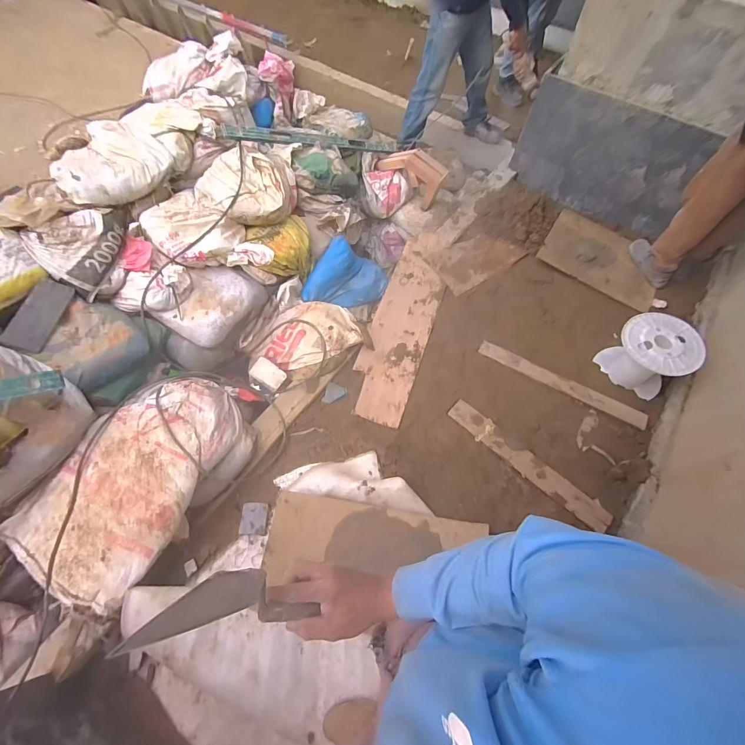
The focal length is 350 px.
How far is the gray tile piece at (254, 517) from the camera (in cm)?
137.1
